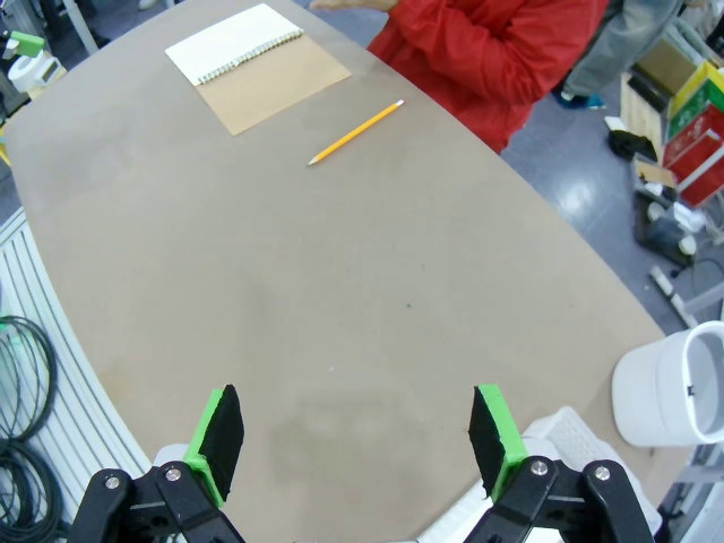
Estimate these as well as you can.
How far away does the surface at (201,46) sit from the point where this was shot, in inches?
It's 23.5 inches away.
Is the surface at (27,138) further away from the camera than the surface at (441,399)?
Yes
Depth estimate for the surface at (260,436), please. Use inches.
Maybe 16.1 inches.
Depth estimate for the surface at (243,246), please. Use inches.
The camera is 18.8 inches from the surface at (243,246).
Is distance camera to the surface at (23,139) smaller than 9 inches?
No
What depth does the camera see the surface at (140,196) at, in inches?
About 19.5 inches from the camera.
